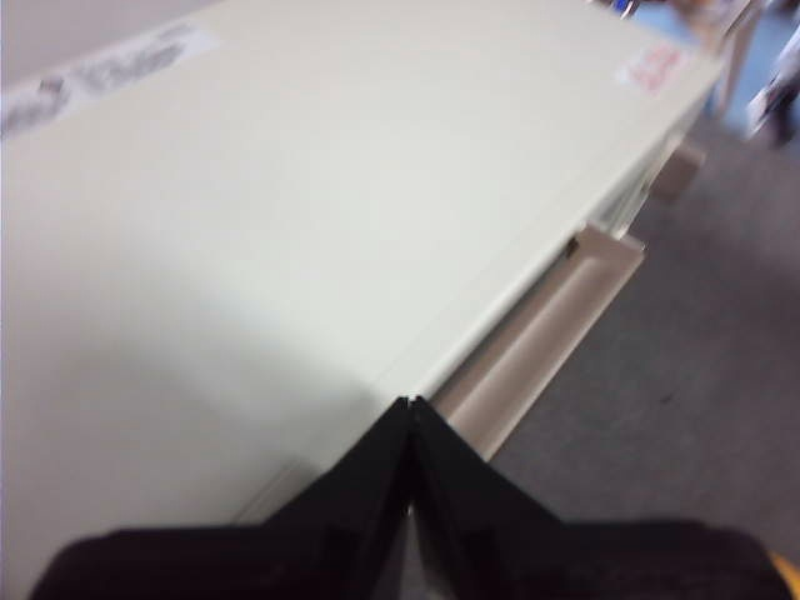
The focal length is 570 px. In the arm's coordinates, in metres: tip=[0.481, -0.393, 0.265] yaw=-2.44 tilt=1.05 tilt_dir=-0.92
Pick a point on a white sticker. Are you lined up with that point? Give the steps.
White sticker: pixel (651, 69)
Going straight down, the gripper lands at: (404, 492)
Gap right in the picture: about 0.118 m
Gap up in the picture: about 0.203 m
Picture right, in the arm's axes = (cos(yaw), sin(yaw)) = (cos(-2.44), sin(-2.44)) = (-0.764, -0.645)
Picture up, in the arm's axes = (-sin(yaw), cos(yaw)) = (0.645, -0.764)
Move = gap right * picture right + gap up * picture up = 0.118 * (-0.764, -0.645) + 0.203 * (0.645, -0.764) = (0.041, -0.231) m
Goal = tip + move = (0.481, -0.393) + (0.041, -0.231) = (0.522, -0.624) m
Distance to move = sqrt(0.041^2 + (-0.231)^2) = 0.235 m
Lined up (within 0.02 m)? 0.235 >= 0.02, so no
